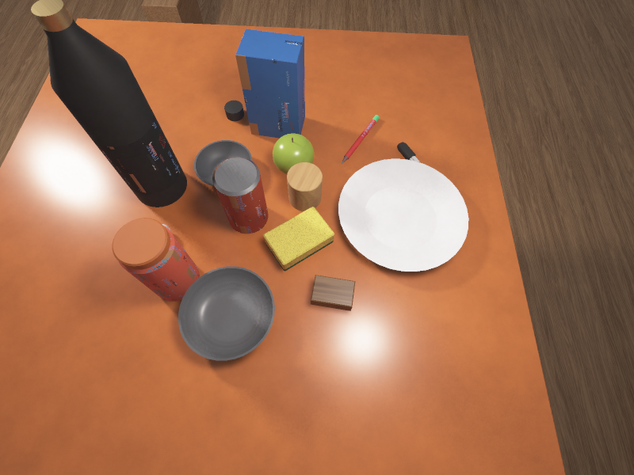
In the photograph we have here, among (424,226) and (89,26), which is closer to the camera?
(424,226)

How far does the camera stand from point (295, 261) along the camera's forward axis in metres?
0.564

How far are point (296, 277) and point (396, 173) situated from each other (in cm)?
25.7

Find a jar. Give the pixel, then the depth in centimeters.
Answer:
[154, 258], 42.6 centimeters

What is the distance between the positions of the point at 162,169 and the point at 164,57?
1.230 feet

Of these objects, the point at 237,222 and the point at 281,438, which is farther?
the point at 237,222

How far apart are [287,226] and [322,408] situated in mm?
266

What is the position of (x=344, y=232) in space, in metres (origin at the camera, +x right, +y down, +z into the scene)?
(0.043, -0.008, 0.579)

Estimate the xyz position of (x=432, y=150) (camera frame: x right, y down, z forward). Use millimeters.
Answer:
(217, -163, 685)

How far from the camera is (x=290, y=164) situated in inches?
23.79

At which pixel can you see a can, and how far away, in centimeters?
[241,194], 49.4 centimeters

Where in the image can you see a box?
(273,81)

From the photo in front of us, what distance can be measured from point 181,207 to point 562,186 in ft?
6.114

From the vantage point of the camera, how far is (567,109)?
2018mm

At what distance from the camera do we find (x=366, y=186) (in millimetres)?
634

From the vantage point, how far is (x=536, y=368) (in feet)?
1.694

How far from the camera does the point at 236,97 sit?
28.91 inches

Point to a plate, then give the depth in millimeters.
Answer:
(403, 214), 618 millimeters

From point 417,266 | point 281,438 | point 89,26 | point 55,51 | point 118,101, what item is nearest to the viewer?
point 55,51

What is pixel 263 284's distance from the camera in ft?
1.755

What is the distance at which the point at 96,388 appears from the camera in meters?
0.493
